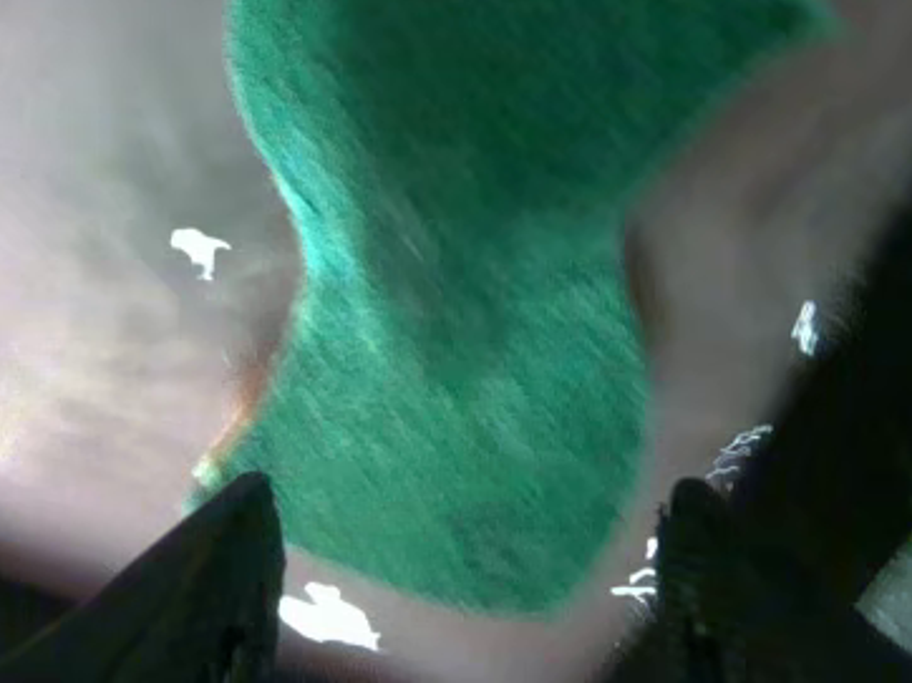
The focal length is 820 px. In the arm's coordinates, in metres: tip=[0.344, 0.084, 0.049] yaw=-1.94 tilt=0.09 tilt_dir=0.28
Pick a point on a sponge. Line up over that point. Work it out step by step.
Sponge: at (505, 16)
Going straight down, the gripper lands at: (473, 384)
Error right in the image ≈ 0.002 m
Error up in the image ≈ 0.055 m
Image right, in the arm's axes = (cos(yaw), sin(yaw)) = (cos(-1.94), sin(-1.94)) = (-0.361, -0.933)
Image up, in the arm's axes = (-sin(yaw), cos(yaw)) = (0.933, -0.361)
Move = error right · image right + error up · image up = 0.002 · (-0.361, -0.933) + 0.055 · (0.933, -0.361) = (0.051, -0.022) m
Goal = tip + move = (0.344, 0.084) + (0.051, -0.022) = (0.395, 0.062) m
Distance to move = √(0.051² + (-0.022)²) = 0.056 m
Lined up before the move (within 0.02 m)? 0.056 ≥ 0.02, so no
